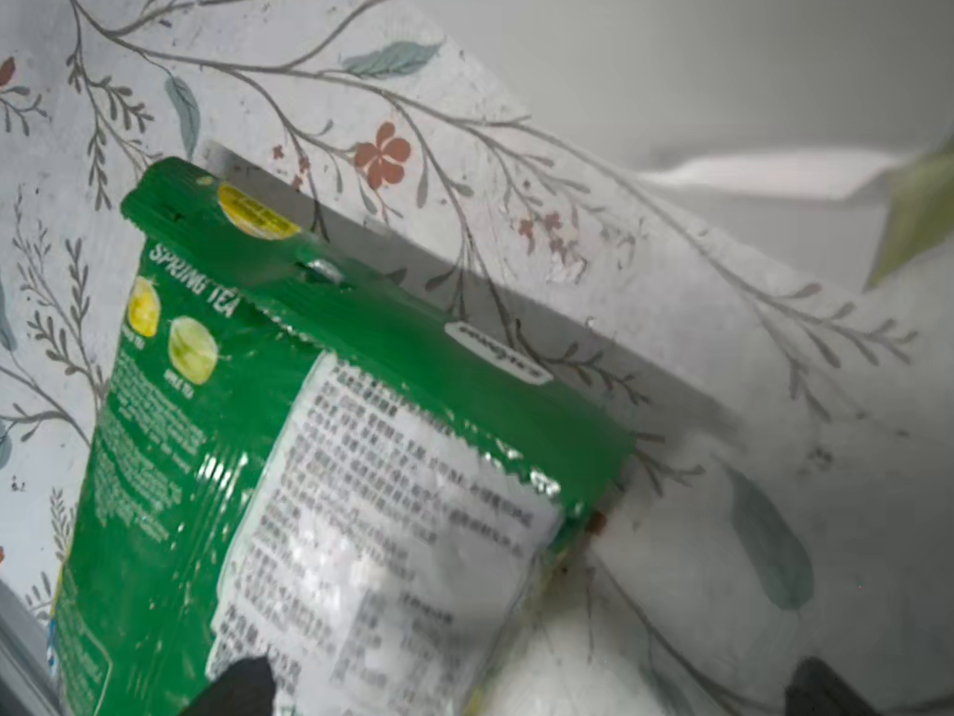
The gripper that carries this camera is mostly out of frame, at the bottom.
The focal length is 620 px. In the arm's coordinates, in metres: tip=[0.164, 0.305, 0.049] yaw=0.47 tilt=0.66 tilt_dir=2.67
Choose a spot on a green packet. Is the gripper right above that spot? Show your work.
Green packet: at (349, 473)
Where the gripper would land: (599, 606)
Offset right in the image ~ -0.040 m
Offset up in the image ~ 0.027 m
Image right, in the arm's axes = (cos(yaw), sin(yaw)) = (cos(0.47), sin(0.47)) = (0.892, 0.453)
Image up, in the arm's axes = (-sin(yaw), cos(yaw)) = (-0.453, 0.892)
Move = offset right * image right + offset up * image up = -0.040 * (0.892, 0.453) + 0.027 * (-0.453, 0.892) = (-0.048, 0.006) m
New position = tip + move = (0.164, 0.305) + (-0.048, 0.006) = (0.116, 0.311) m
Length of the move = sqrt((-0.048)**2 + 0.006**2) = 0.048 m
Lined up (within 0.02 m)? 0.048 >= 0.02, so no
